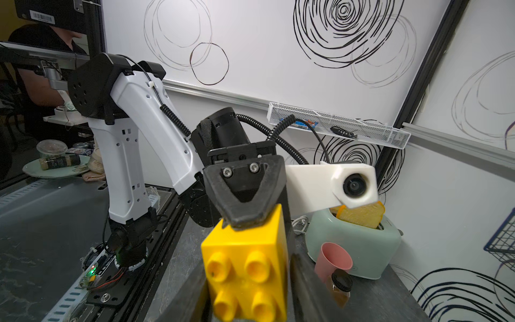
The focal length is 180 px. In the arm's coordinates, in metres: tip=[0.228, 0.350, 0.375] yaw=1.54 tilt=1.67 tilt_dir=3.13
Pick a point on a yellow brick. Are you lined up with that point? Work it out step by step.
Yellow brick: at (248, 267)
Where the gripper would land if it went straight down: (253, 262)
Offset right in the picture ≈ -0.006 m
Offset up in the picture ≈ -0.022 m
Picture right, in the arm's axes = (cos(yaw), sin(yaw)) = (cos(1.54), sin(1.54)) = (0.031, 1.000)
Picture up, in the arm's axes = (-sin(yaw), cos(yaw)) = (-1.000, 0.031)
Move = offset right · picture right + offset up · picture up = -0.006 · (0.031, 1.000) + (-0.022) · (-1.000, 0.031) = (0.022, -0.007) m
New position = tip + move = (0.228, 0.350) + (0.022, -0.007) = (0.250, 0.343) m
Distance to move = √(0.022² + (-0.007)²) = 0.023 m
Lined up (within 0.02 m)? 0.023 ≥ 0.02, so no
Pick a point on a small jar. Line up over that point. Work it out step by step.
Small jar: at (341, 285)
Where the gripper would land if it went straight down: (253, 262)
Offset right in the picture ≈ 0.252 m
Offset up in the picture ≈ 0.211 m, after correcting for the viewing angle (in raw pixels, the point is below the landing spot)
Picture right, in the arm's axes = (cos(yaw), sin(yaw)) = (cos(1.54), sin(1.54)) = (0.031, 1.000)
Picture up, in the arm's axes = (-sin(yaw), cos(yaw)) = (-1.000, 0.031)
Move = offset right · picture right + offset up · picture up = 0.252 · (0.031, 1.000) + 0.211 · (-1.000, 0.031) = (-0.203, 0.259) m
New position = tip + move = (0.228, 0.350) + (-0.203, 0.259) = (0.025, 0.609) m
Distance to move = √((-0.203)² + 0.259²) = 0.329 m
Lined up to begin with (within 0.02 m)? 0.329 ≥ 0.02, so no
